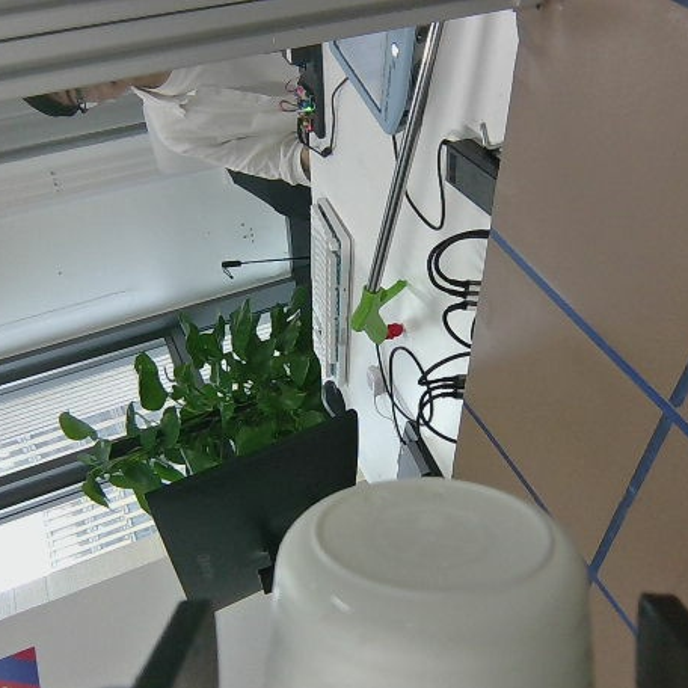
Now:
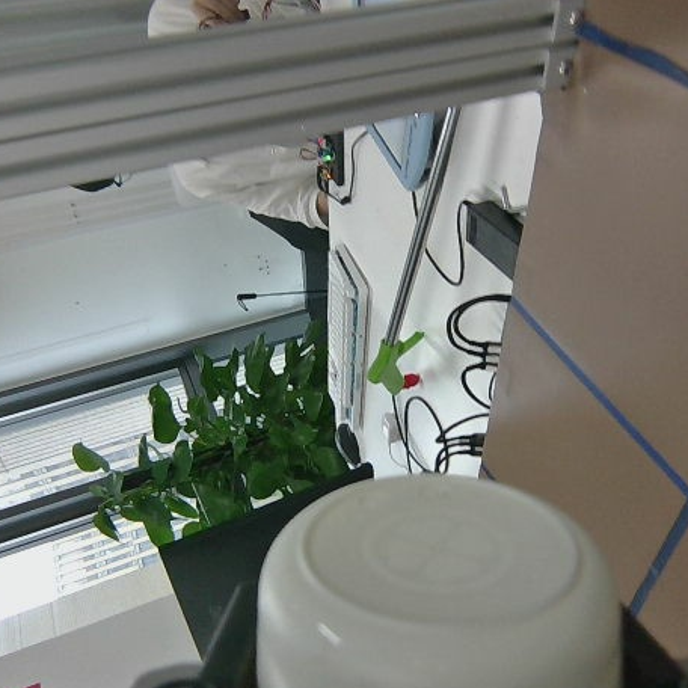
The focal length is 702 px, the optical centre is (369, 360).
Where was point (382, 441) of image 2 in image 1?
[367, 394]
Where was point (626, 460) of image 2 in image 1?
[605, 382]
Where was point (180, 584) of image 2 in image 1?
[168, 534]
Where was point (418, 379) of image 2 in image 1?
[402, 329]
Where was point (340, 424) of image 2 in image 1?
[325, 381]
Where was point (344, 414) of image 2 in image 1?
[330, 370]
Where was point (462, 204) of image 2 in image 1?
[442, 144]
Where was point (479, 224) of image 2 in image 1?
[458, 162]
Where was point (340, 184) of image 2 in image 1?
[320, 136]
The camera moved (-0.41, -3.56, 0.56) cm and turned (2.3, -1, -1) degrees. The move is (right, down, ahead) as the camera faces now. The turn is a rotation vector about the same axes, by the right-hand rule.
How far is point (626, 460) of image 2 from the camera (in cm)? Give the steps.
Match in image 1: (605, 382)
Lens distortion: small
Without the rotation = (605, 382) rotated by (-2.3, 1, 1) degrees = (619, 415)
Disparity in y = 415 - 460 = -45 px
Pixels from centre = 415 - 360 = 55 px
Depth = (focal length * move down - pixels from centre * move ahead) / disparity = (702 * (-3.56) - 55 * 0.56) / (-45) = (-2499.12 - 30.8) / (-45) = -2529.92 / (-45) = 56.2 cm
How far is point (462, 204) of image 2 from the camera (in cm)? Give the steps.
Match in image 1: (442, 144)
Lens distortion: small
Without the rotation = (442, 144) rotated by (-2.3, 1, 1) degrees = (457, 175)
Disparity in y = 175 - 204 = -29 px
Pixels from centre = 175 - 360 = -185 px
Depth = (focal length * move down - pixels from centre * move ahead) / disparity = (702 * (-3.56) - (-185) * 0.56) / (-29) = (-2499.12 - (-103.6)) / (-29) = -2395.52 / (-29) = 82.6 cm
